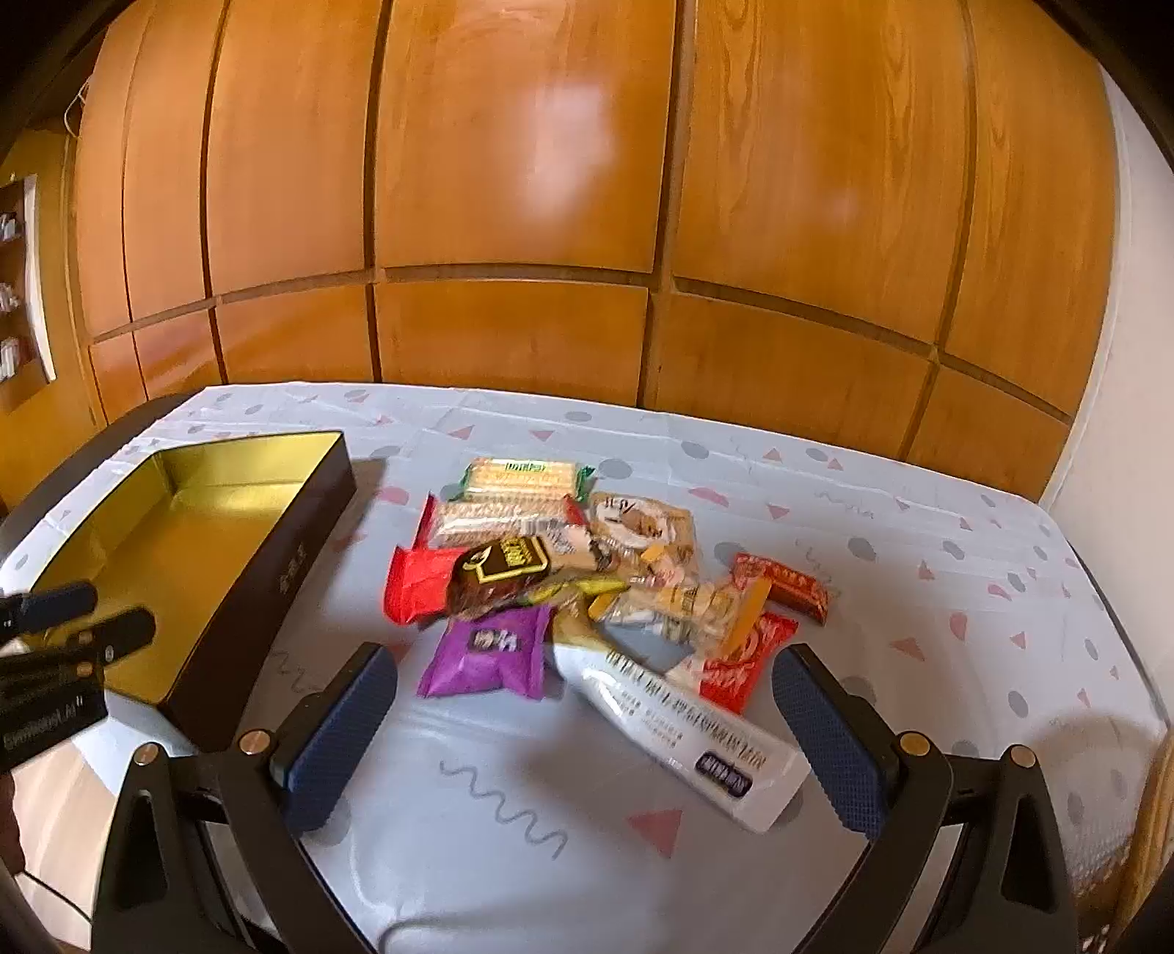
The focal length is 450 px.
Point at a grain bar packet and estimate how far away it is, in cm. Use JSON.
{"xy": [491, 475], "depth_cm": 35.5}
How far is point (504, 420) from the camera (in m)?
0.474
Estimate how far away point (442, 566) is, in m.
0.267
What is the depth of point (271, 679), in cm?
20.0
